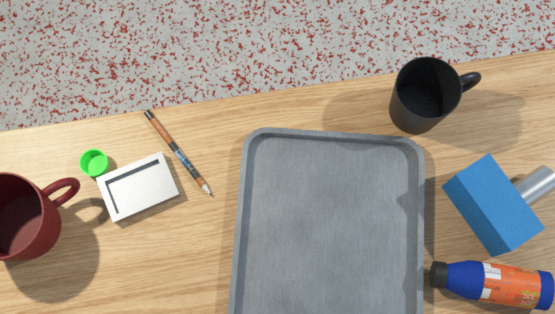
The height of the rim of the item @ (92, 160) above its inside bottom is 0.013 m.
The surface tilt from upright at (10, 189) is 7°.
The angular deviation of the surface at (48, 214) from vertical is 2°.
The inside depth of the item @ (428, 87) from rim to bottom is 0.075 m.
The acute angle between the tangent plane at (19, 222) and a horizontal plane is 0°.
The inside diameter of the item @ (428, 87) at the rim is 0.072 m.
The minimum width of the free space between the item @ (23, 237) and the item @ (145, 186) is 0.023 m.
